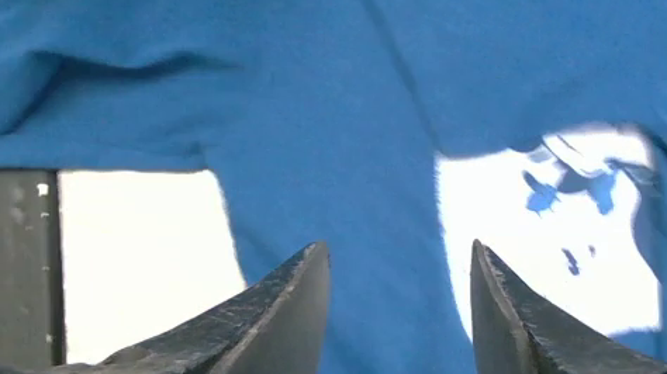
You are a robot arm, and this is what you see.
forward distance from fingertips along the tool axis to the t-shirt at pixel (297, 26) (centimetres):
19.0
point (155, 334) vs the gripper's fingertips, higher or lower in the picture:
lower
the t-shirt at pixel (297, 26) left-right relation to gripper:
left
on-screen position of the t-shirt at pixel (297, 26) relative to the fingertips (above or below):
above
